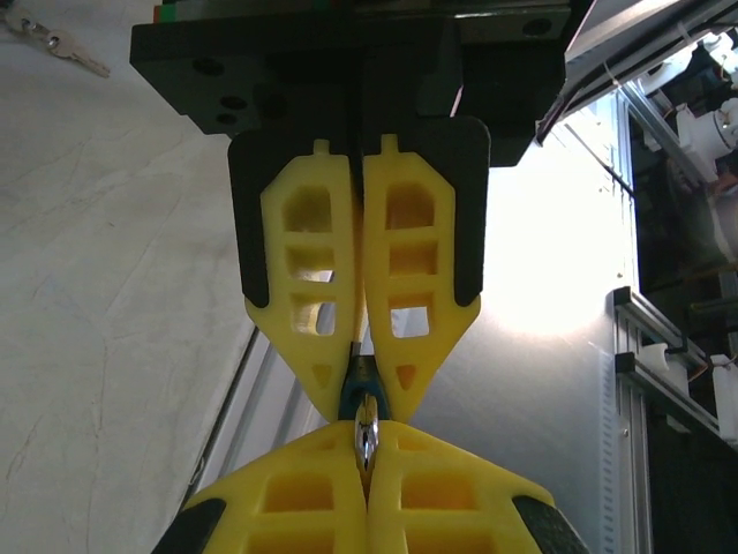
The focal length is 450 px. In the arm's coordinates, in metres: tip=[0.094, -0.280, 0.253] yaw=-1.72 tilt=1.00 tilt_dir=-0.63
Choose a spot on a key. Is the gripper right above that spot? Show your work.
Key: at (60, 45)
Spot straight below the gripper: (136, 459)
Offset right in the picture ≈ -0.096 m
Offset up in the picture ≈ 0.266 m
Picture right, in the arm's axes = (cos(yaw), sin(yaw)) = (cos(-1.72), sin(-1.72)) = (-0.149, -0.989)
Picture up, in the arm's axes = (-sin(yaw), cos(yaw)) = (0.989, -0.149)
Move = offset right · picture right + offset up · picture up = -0.096 · (-0.149, -0.989) + 0.266 · (0.989, -0.149) = (0.277, 0.055) m
Target = tip + move = (0.094, -0.280) + (0.277, 0.055) = (0.371, -0.225) m
Distance to move = √(0.277² + 0.055²) = 0.282 m
Lined up (within 0.02 m)? 0.282 ≥ 0.02, so no
